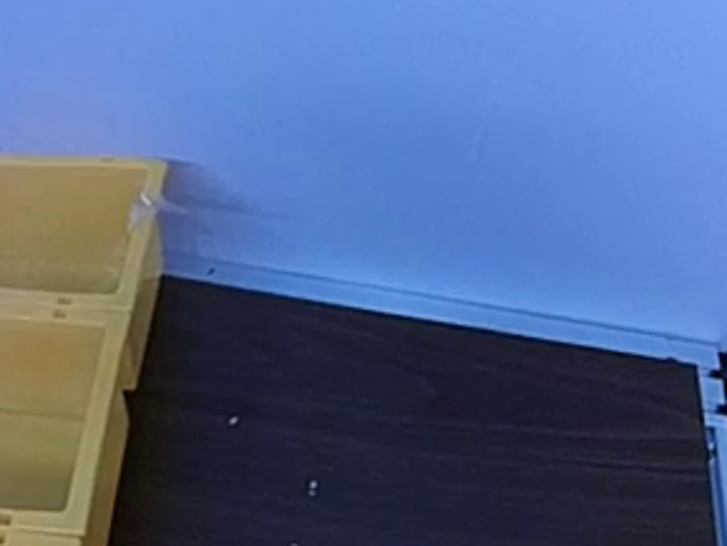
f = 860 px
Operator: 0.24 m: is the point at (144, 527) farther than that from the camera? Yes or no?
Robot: yes
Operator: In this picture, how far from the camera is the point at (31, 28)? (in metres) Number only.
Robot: 0.453
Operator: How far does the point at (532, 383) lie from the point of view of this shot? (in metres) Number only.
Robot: 0.486
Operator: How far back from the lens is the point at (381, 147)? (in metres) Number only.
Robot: 0.473
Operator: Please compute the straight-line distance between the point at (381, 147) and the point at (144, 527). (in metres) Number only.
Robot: 0.239
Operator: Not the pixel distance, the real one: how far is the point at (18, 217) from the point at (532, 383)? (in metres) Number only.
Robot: 0.323
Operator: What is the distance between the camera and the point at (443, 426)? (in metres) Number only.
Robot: 0.458
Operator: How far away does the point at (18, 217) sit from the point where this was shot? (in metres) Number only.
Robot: 0.493
